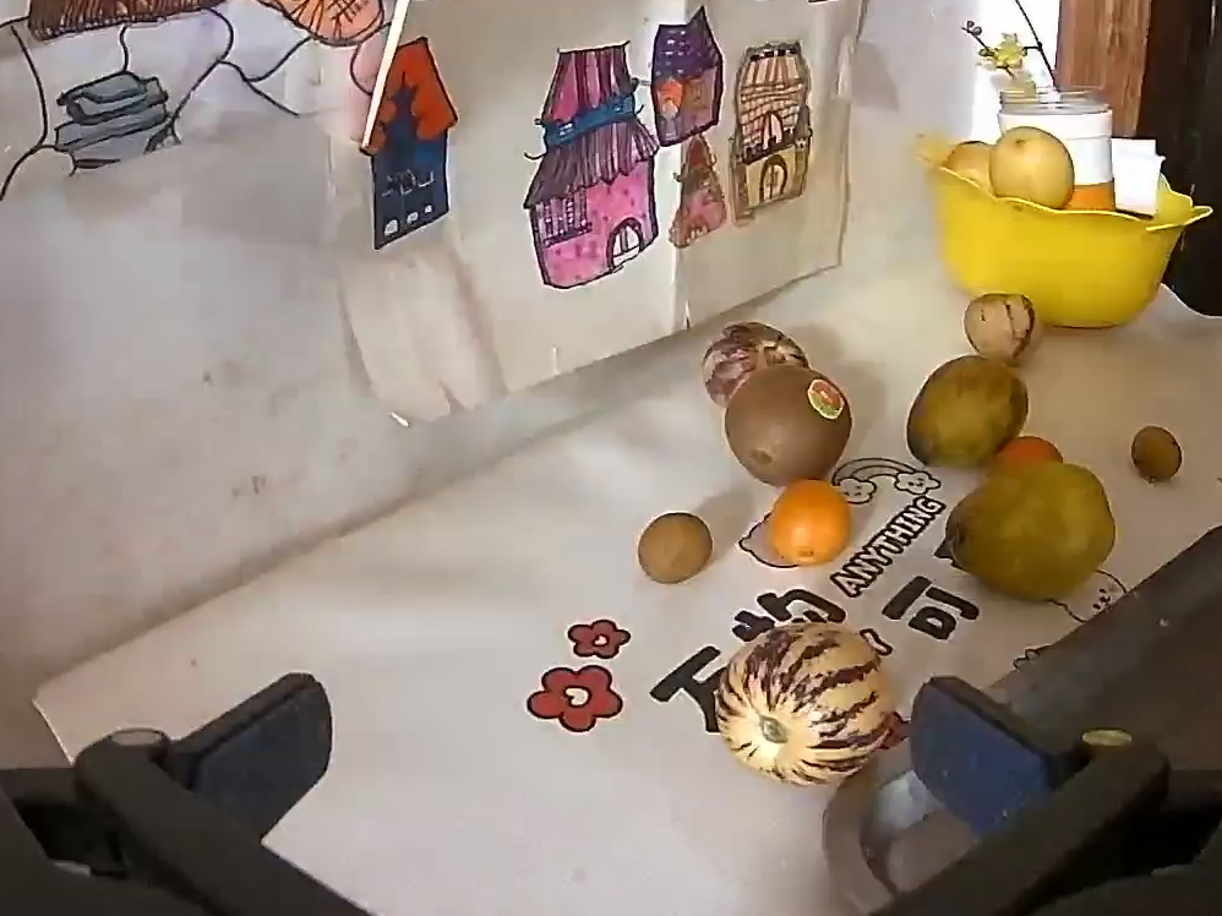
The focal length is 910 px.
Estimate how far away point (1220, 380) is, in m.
0.521
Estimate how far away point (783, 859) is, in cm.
24.8
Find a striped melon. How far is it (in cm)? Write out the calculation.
Location: (806, 699)
Opposite edges: (716, 703), (892, 703)
Size in pixels = 892 − 716 = 176 px
True size ≈ 5.2 cm
Depth = focal length × true size ÷ size in pixels = 910 × 5.2 ÷ 176 = 26.9 cm
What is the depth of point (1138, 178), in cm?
56.4
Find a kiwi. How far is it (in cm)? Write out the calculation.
Location: (785, 424)
Opposite edges: (735, 390), (837, 458)
Size in pixels = √((837 − 735)² + (458 − 390)²) = 123 px
True size ≈ 5.6 cm
Depth = focal length × true size ÷ size in pixels = 910 × 5.6 ÷ 123 = 41.4 cm
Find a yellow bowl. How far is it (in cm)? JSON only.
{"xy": [1091, 268], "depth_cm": 52.8}
